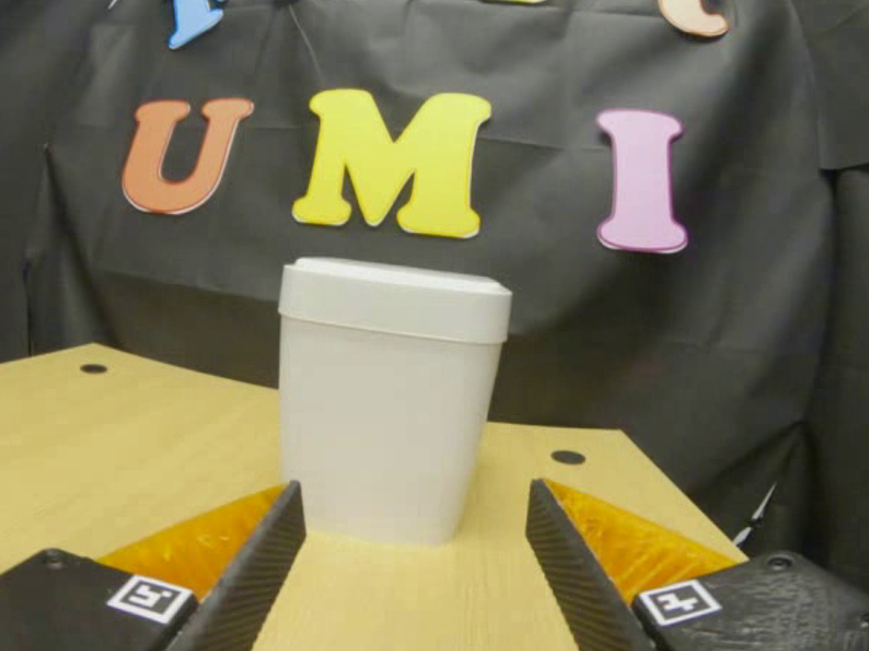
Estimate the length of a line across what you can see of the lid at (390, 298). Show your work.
Actual span ≈ 19.1 cm
Opposite edges: (282, 285), (508, 314)
Apparent span = √((508 − 282)² + (314 − 285)²) = 228 px
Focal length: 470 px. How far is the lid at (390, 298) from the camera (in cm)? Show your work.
Depth = focal length × actual span ÷ apparent span = 470 × 19.1 ÷ 228 = 39.4 cm
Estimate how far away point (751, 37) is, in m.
0.67
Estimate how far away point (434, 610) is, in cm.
30.2
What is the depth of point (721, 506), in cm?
73.0
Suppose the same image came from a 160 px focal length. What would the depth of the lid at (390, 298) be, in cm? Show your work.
Depth = focal length × actual span ÷ apparent span = 160 × 19.1 ÷ 228 = 13.4 cm
